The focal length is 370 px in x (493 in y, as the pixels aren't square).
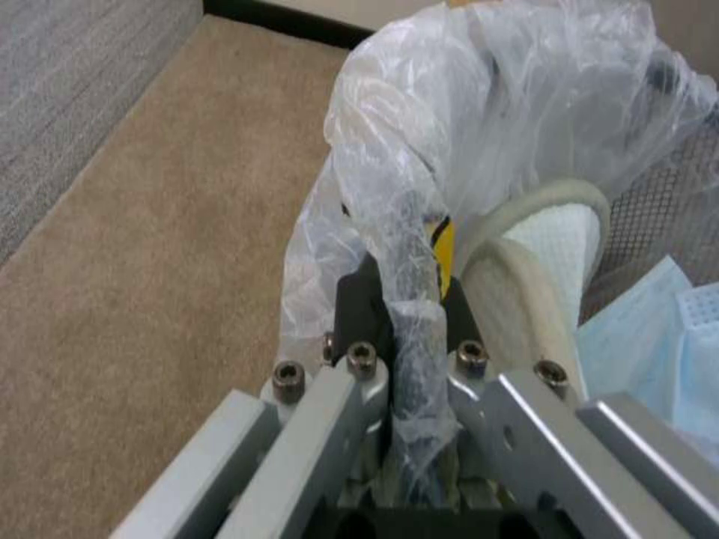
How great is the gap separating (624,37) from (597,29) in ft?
0.04

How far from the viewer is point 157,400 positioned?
0.40m

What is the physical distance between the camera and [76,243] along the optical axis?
19.21 inches

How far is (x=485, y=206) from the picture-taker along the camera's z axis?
16.0cm

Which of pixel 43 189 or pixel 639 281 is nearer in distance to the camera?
pixel 639 281

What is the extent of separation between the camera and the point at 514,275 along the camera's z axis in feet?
0.51

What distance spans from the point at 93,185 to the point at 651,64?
65.9 centimetres

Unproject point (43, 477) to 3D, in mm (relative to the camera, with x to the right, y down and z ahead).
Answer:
(-298, 146, 343)

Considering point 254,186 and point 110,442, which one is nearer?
point 110,442

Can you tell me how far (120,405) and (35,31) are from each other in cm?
73.6

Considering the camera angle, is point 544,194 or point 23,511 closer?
point 544,194

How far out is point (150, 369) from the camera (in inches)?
16.32

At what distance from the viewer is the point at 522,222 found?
6.50 inches

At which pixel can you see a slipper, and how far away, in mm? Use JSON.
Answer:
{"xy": [558, 241], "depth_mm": 163}

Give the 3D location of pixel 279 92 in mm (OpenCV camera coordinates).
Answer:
(-165, -286, 773)

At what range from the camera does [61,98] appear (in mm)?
650

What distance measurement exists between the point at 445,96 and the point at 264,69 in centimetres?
79.7

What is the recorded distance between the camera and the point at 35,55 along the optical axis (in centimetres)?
71.1
